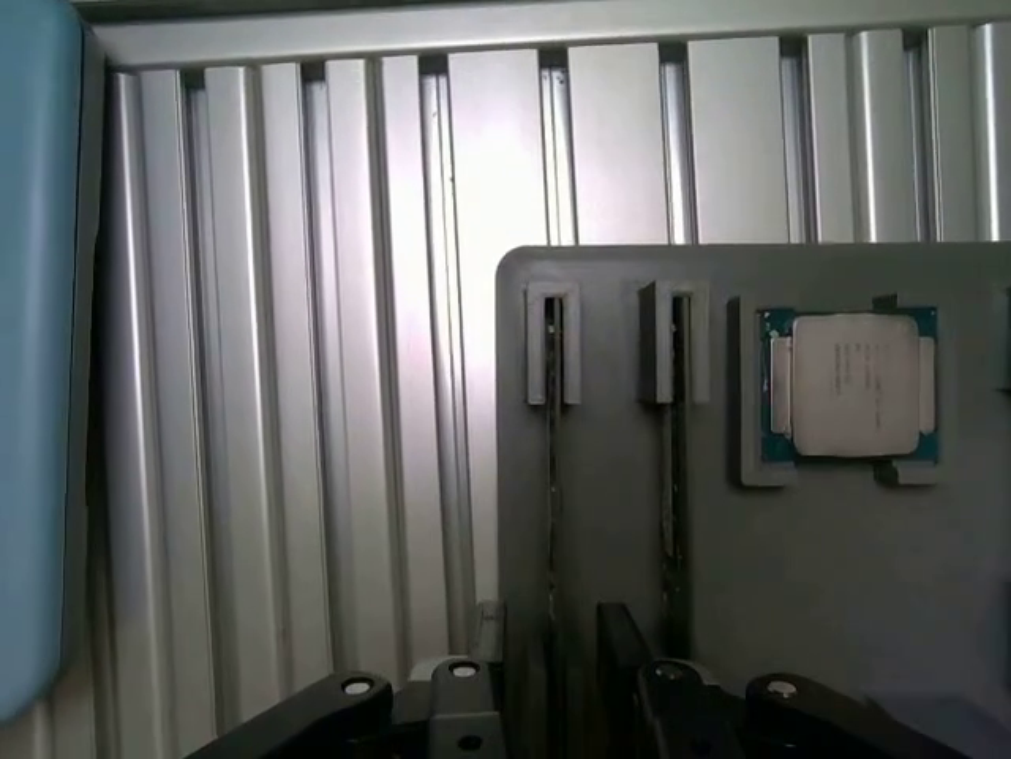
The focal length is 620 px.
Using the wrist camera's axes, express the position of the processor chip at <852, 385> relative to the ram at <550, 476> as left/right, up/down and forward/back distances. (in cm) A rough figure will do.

right 9, up 3, back 1

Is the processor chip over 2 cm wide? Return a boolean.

True

